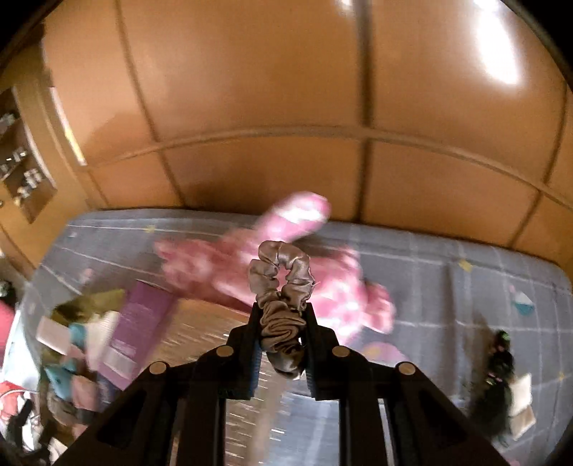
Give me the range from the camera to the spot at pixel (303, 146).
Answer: Around 30.4 centimeters.
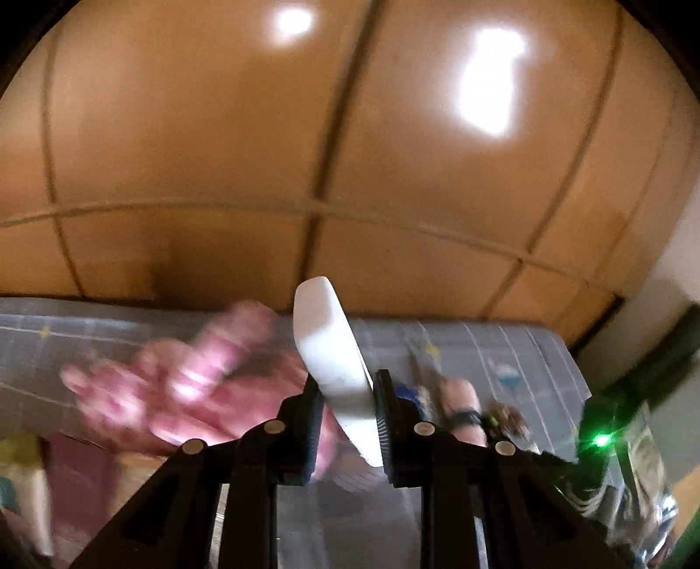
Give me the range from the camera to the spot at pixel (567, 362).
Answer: Around 49.7 centimeters.
